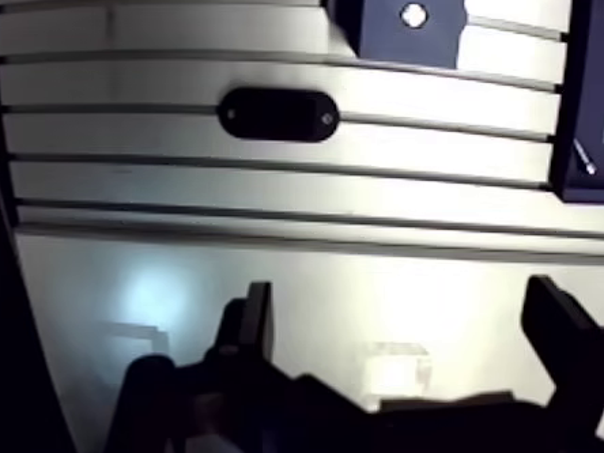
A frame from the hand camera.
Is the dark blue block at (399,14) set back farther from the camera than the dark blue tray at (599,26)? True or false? False
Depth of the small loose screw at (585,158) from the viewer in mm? Approx. 446 mm
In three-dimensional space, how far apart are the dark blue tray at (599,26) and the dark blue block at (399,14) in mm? Approx. 214 mm
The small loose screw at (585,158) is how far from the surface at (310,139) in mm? Approx. 265 mm
